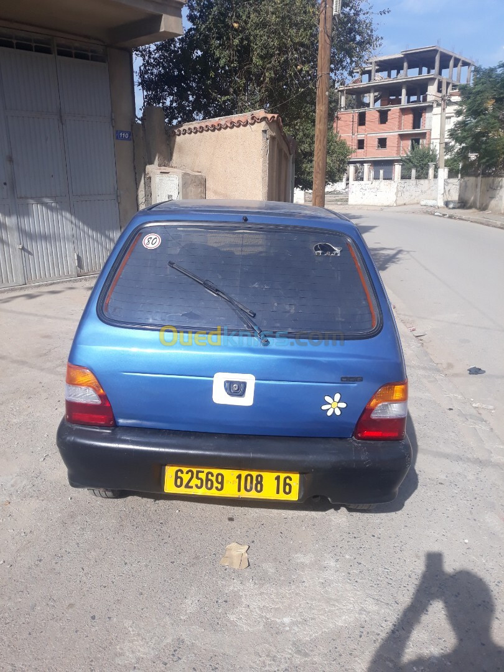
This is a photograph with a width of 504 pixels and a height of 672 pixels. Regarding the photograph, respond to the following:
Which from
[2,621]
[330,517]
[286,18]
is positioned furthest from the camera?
[286,18]

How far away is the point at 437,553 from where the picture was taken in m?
2.96

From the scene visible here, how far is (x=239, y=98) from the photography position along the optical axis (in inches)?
583

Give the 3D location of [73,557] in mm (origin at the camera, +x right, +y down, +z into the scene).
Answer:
(-903, 1120, 2811)

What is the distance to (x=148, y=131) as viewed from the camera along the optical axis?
1029cm

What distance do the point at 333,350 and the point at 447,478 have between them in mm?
1776

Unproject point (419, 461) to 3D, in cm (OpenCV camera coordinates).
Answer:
(120, 90, 400)

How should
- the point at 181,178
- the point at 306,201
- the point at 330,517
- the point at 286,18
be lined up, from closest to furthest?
the point at 330,517 → the point at 181,178 → the point at 286,18 → the point at 306,201

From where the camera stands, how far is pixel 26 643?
7.44 feet

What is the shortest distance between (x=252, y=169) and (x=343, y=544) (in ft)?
25.6

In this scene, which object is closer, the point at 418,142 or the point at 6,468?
the point at 6,468

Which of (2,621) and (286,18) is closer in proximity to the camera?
(2,621)

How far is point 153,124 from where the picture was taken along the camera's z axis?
404 inches

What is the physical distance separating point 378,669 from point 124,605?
112 cm

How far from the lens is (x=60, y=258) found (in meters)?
9.25

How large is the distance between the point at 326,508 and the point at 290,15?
1328 cm

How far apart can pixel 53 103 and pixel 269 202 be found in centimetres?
658

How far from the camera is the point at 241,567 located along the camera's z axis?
9.09 ft

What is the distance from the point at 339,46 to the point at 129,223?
1490cm

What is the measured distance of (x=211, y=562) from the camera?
281cm

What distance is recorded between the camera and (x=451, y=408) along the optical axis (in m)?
5.01

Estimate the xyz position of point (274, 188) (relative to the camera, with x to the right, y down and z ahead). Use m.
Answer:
(0.46, -2.98, 11.23)

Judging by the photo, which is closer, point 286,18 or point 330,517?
point 330,517
